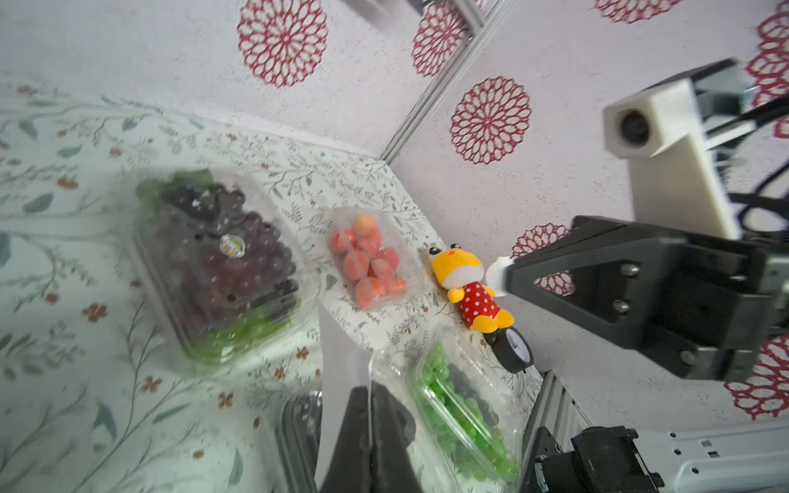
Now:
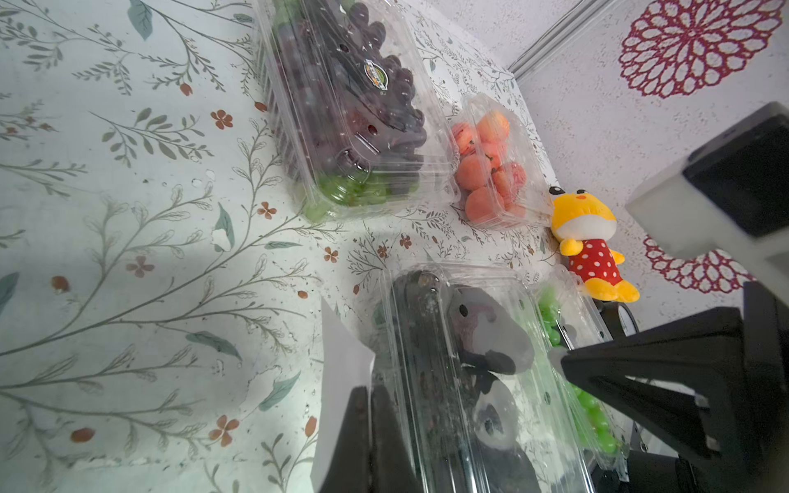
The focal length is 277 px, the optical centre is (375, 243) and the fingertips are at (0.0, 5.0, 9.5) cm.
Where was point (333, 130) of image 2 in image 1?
[204, 299]
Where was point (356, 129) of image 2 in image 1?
[226, 290]
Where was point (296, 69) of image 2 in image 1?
[160, 257]
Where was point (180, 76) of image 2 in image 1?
[45, 287]
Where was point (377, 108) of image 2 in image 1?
[243, 265]
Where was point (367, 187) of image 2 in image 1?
[250, 325]
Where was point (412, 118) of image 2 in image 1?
[277, 259]
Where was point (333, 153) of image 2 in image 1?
[206, 318]
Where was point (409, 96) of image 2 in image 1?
[274, 240]
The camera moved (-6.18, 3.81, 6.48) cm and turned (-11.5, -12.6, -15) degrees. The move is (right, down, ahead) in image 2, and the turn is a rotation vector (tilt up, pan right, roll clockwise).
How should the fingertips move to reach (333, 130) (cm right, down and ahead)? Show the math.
Match in image 1: (204, 299)
Lens distortion: small, but non-square pixels can throw off triangulation
Estimated depth ~ 18.7 cm
Right of the camera ~ -2.8 cm
Down from the camera ~ -7.1 cm
Offset = (right, down, depth) - fingertips = (-2.8, -7.1, 18.7) - (0.0, 5.0, 9.5) = (-2.8, -12.1, 9.2) cm
Would closing now pinch that exact spot? no
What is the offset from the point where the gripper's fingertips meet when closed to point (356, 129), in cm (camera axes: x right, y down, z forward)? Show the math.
Match in image 1: (226, 290)
Lens distortion: small, but non-square pixels can throw off triangulation
Estimated depth ~ 19.2 cm
Right of the camera ~ -1.3 cm
Down from the camera ~ -7.4 cm
Offset = (right, down, depth) - fingertips = (-1.3, -7.4, 19.2) - (0.0, 5.0, 9.5) = (-1.3, -12.4, 9.7) cm
Would closing now pinch that exact spot? no
